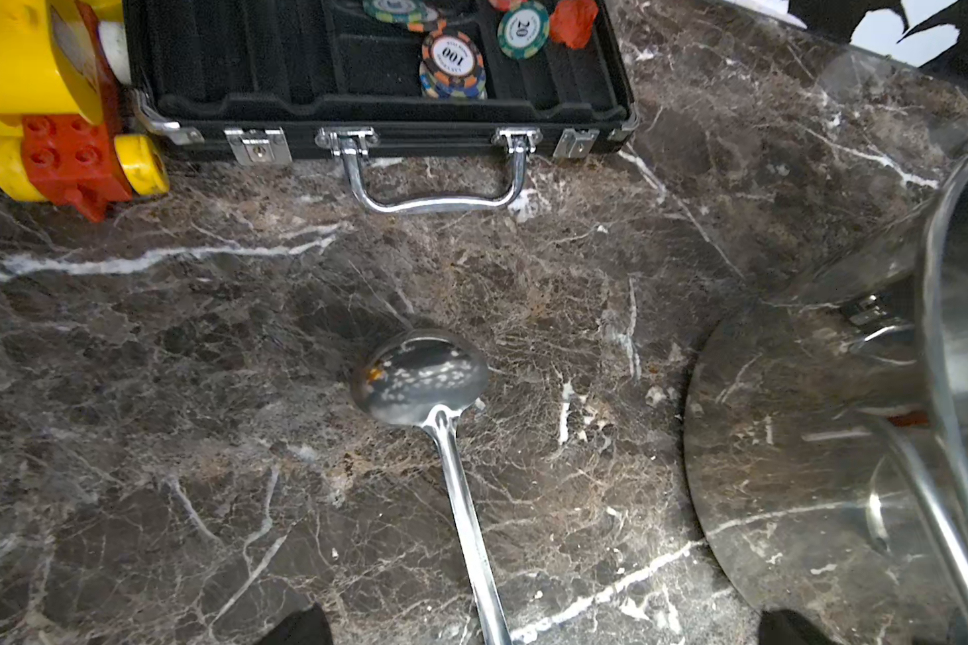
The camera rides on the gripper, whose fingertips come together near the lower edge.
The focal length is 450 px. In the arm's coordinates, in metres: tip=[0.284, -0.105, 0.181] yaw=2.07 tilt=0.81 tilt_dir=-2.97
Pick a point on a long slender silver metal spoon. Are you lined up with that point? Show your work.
Long slender silver metal spoon: pixel (465, 514)
Spot straight below the gripper: (445, 560)
Offset right in the picture ≈ 0.008 m
Offset up in the picture ≈ 0.023 m
Picture right, in the arm's axes = (cos(yaw), sin(yaw)) = (cos(2.07), sin(2.07)) = (-0.479, 0.878)
Picture up, in the arm's axes = (-sin(yaw), cos(yaw)) = (-0.878, -0.479)
Move = offset right * picture right + offset up * picture up = 0.008 * (-0.479, 0.878) + 0.023 * (-0.878, -0.479) = (-0.024, -0.004) m
New position = tip + move = (0.284, -0.105) + (-0.024, -0.004) = (0.260, -0.109) m
Length of the move = sqrt((-0.024)^2 + (-0.004)^2) = 0.024 m
Lined up (within 0.02 m)? 0.024 >= 0.02, so no
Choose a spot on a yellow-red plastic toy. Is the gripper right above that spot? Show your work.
Yellow-red plastic toy: pixel (34, 95)
Spot straight below the gripper: (445, 560)
Offset right in the picture ≈ -0.189 m
Offset up in the picture ≈ 0.182 m
Picture right, in the arm's axes = (cos(yaw), sin(yaw)) = (cos(2.07), sin(2.07)) = (-0.479, 0.878)
Picture up, in the arm's axes = (-sin(yaw), cos(yaw)) = (-0.878, -0.479)
Move = offset right * picture right + offset up * picture up = -0.189 * (-0.479, 0.878) + 0.182 * (-0.878, -0.479) = (-0.069, -0.253) m
New position = tip + move = (0.284, -0.105) + (-0.069, -0.253) = (0.215, -0.358) m
Length of the move = sqrt((-0.069)^2 + (-0.253)^2) = 0.262 m
Lined up (within 0.02 m)? 0.262 >= 0.02, so no
